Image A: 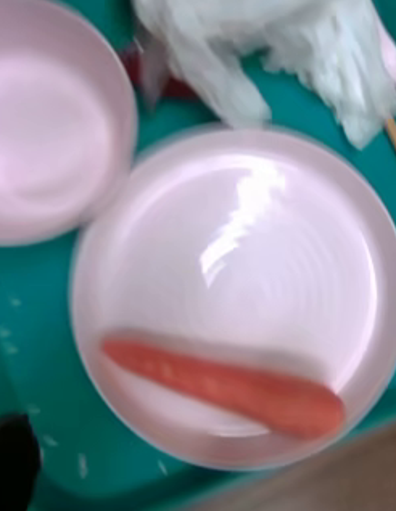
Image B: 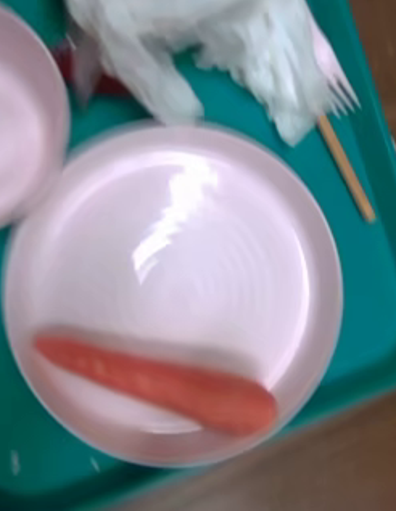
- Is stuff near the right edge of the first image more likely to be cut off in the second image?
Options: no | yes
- no
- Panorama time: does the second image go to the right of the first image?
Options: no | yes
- yes
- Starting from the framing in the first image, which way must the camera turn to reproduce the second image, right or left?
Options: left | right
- right
